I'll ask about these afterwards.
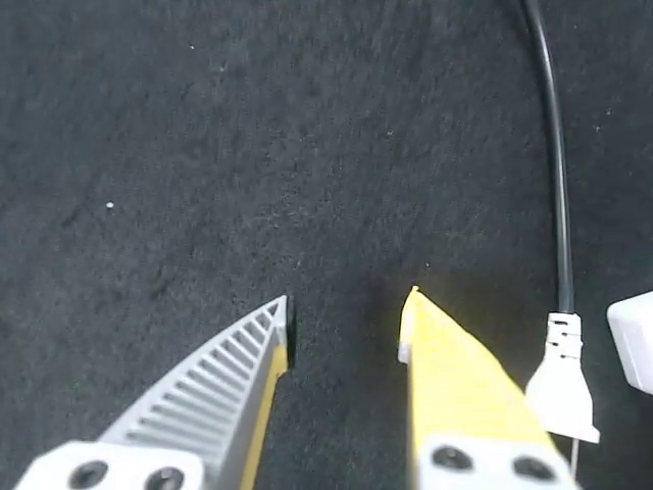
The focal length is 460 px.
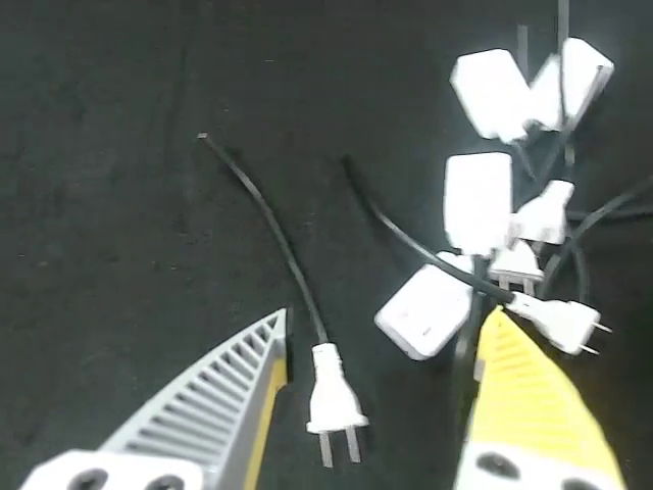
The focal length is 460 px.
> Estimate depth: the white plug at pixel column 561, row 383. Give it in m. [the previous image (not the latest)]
0.147 m
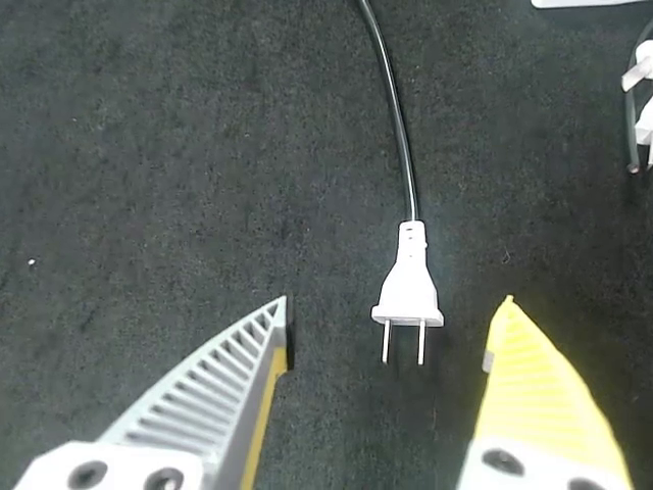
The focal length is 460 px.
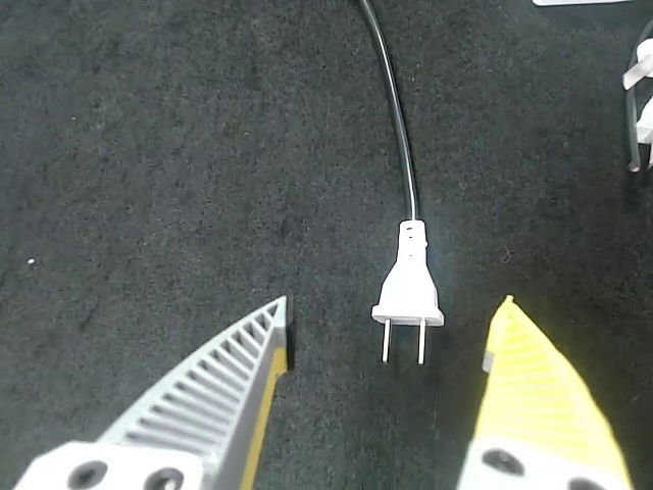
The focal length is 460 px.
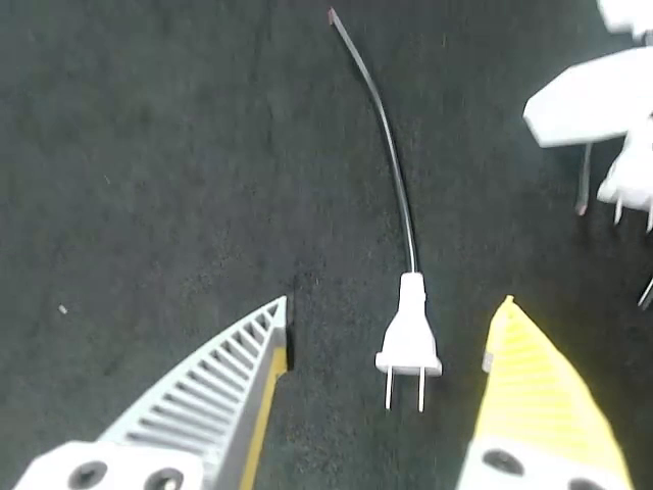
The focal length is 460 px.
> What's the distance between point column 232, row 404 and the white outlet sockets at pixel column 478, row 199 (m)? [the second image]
0.182 m
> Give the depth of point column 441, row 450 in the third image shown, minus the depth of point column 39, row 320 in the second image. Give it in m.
-0.061 m
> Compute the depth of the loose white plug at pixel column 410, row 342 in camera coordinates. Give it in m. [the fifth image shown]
0.181 m
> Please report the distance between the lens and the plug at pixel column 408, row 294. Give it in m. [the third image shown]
0.166 m
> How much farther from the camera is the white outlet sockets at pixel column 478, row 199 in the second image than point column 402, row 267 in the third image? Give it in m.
0.062 m
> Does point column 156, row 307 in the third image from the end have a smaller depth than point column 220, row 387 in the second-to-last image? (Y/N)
N
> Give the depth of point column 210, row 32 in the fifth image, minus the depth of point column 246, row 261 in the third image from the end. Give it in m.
0.061 m
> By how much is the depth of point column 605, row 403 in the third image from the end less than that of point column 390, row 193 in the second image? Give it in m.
0.091 m
